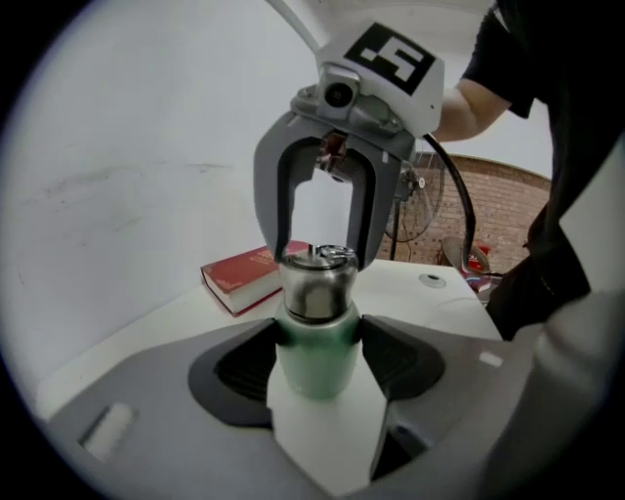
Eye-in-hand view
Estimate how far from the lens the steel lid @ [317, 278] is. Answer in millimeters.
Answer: ~88 millimeters
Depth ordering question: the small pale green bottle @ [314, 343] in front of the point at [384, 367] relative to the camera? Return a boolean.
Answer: False
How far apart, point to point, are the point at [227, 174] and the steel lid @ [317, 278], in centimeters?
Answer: ~42.2 centimeters
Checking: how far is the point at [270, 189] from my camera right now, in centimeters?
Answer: ~9.5 centimeters
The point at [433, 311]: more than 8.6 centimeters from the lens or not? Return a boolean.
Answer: True
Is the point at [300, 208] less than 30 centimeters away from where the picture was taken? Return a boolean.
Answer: False
